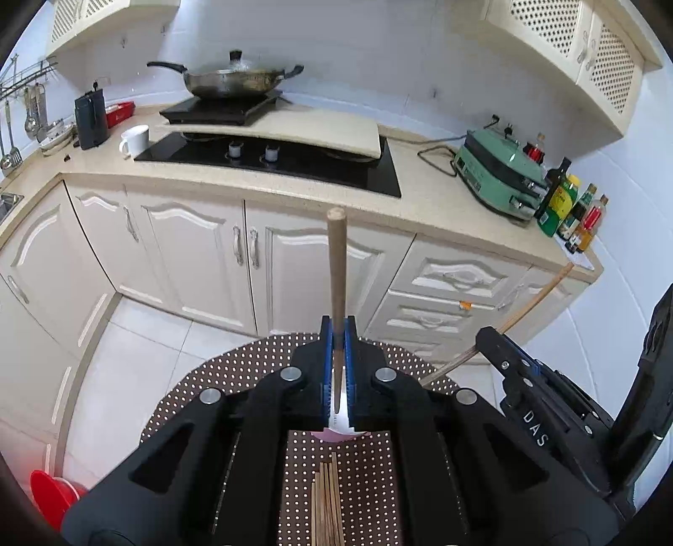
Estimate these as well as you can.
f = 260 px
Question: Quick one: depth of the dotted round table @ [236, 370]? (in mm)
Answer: about 335 mm

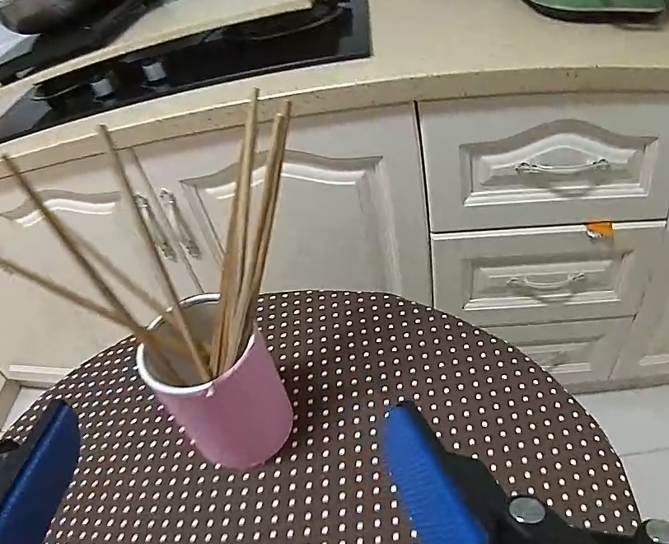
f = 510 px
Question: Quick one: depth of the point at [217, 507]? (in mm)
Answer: about 328 mm

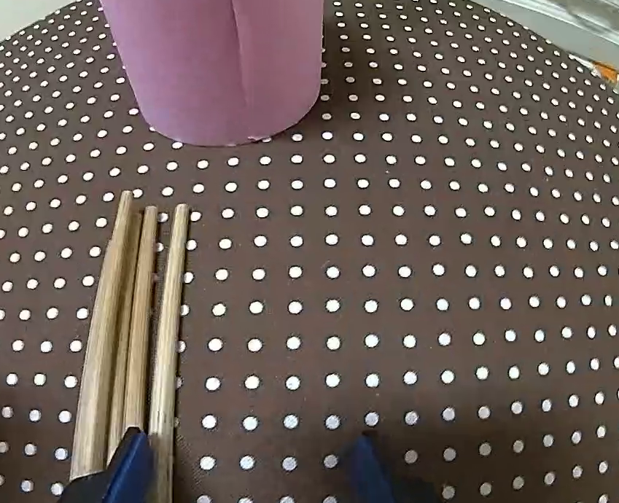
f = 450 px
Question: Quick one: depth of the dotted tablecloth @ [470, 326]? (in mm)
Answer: about 134 mm

